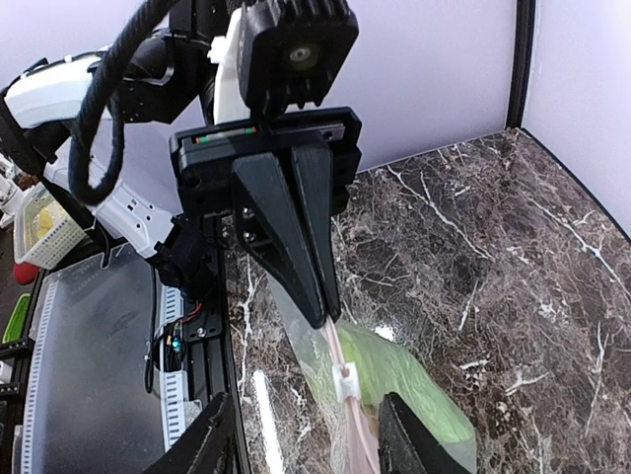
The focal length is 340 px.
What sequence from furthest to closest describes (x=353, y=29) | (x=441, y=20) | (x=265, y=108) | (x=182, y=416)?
(x=441, y=20) → (x=182, y=416) → (x=265, y=108) → (x=353, y=29)

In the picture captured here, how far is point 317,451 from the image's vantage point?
1.190 ft

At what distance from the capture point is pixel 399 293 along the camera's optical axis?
478mm

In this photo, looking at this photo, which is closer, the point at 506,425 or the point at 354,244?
the point at 506,425

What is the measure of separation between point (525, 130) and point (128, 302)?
3.094 ft

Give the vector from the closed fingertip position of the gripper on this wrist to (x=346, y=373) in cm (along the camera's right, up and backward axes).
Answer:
(1.6, -0.2, -3.3)

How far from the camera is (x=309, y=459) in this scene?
0.358 metres

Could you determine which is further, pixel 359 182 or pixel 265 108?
pixel 359 182

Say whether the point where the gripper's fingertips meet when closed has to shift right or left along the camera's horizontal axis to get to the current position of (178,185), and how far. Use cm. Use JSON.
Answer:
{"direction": "left", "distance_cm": 6.2}

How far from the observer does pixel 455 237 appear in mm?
515

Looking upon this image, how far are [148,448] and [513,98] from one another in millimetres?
982

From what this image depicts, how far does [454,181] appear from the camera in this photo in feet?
1.943

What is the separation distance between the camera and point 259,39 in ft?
0.289

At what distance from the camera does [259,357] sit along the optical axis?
1.519 feet

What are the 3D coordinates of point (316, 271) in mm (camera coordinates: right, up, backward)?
(4, -14, -142)

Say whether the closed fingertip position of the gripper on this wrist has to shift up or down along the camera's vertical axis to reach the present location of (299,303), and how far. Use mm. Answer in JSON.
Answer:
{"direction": "up", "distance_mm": 22}

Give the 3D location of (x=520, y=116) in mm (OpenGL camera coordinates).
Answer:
(509, 289, -658)

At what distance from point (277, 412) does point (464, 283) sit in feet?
1.058

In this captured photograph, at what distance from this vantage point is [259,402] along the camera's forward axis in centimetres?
42.0

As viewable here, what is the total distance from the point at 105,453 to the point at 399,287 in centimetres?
53.7

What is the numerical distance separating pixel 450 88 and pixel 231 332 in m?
0.618

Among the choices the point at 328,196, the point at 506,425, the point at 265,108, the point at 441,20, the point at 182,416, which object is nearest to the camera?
the point at 265,108

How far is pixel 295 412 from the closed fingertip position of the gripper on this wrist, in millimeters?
356

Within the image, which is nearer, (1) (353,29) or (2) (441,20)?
(1) (353,29)

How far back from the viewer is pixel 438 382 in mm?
384

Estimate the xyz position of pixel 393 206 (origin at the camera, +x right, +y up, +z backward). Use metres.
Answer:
(0.156, 0.055, -0.587)

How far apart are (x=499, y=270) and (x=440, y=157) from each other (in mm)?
282
